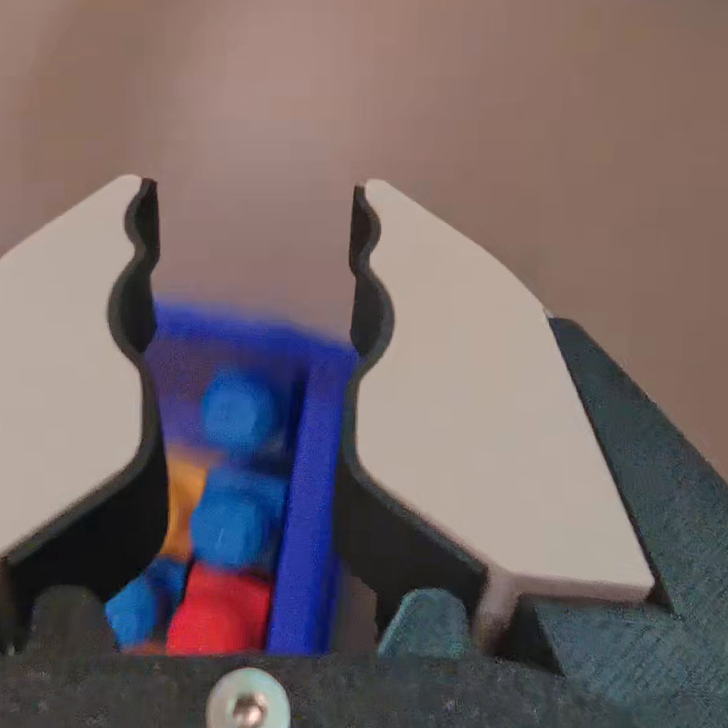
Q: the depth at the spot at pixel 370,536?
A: The depth is 7.7 cm.
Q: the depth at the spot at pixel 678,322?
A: The depth is 28.0 cm.
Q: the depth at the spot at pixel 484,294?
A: The depth is 10.0 cm.
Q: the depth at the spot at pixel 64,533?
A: The depth is 6.5 cm.
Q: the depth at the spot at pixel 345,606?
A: The depth is 30.4 cm.
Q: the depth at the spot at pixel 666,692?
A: The depth is 6.4 cm.
